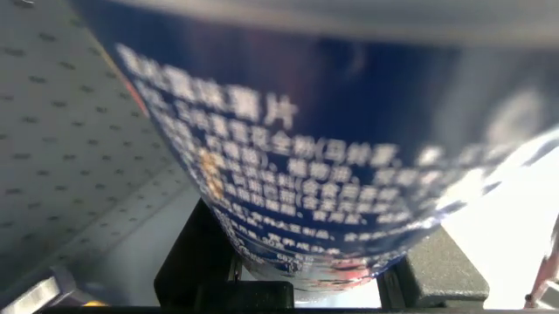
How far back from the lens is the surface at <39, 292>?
The depth is 192 mm.

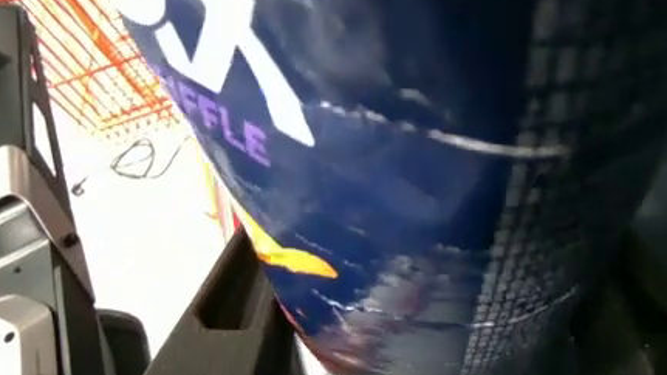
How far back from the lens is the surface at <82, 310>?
The depth is 359 mm.

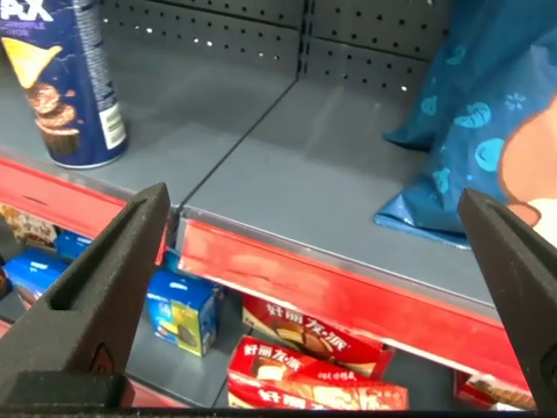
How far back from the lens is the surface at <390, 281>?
The depth is 244 mm.

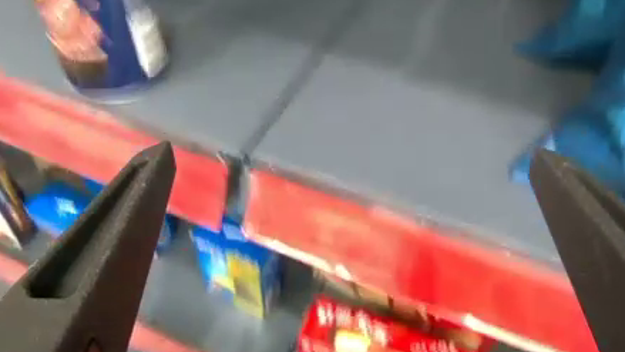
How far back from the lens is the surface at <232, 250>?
The depth is 517 mm.

